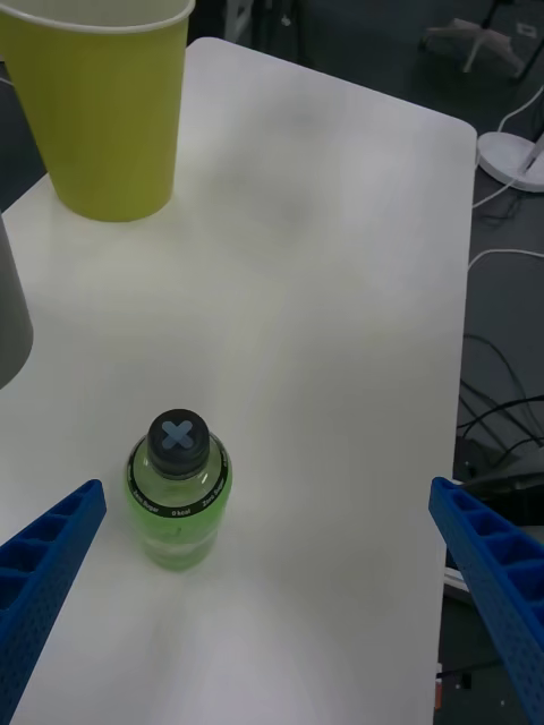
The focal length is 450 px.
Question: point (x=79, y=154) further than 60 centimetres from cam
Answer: no

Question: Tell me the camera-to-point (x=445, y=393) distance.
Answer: 51.2 centimetres

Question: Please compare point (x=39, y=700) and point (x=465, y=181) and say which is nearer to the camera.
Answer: point (x=39, y=700)

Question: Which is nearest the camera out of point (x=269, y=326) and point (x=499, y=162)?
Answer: point (x=269, y=326)

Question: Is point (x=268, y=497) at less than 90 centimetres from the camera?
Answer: yes

